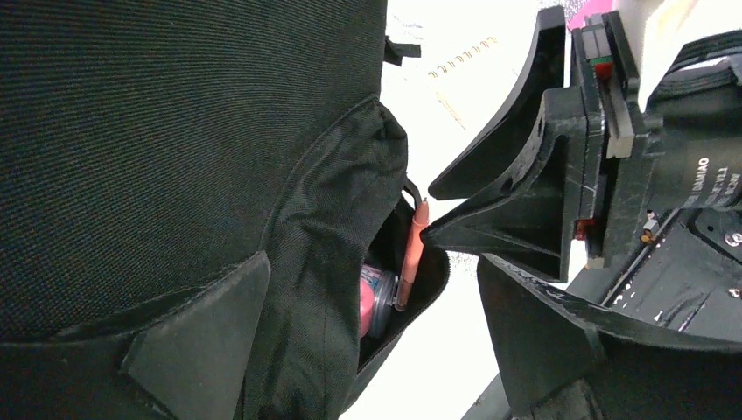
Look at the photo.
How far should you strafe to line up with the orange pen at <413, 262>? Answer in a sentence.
Centering the tool tip on the orange pen at <413, 262> calls for a sideways translation of 31 millimetres right.

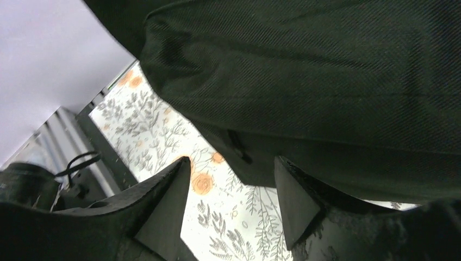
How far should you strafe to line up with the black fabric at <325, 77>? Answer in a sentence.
Centering the tool tip on the black fabric at <325, 77> calls for a sideways translation of 40 millimetres right.

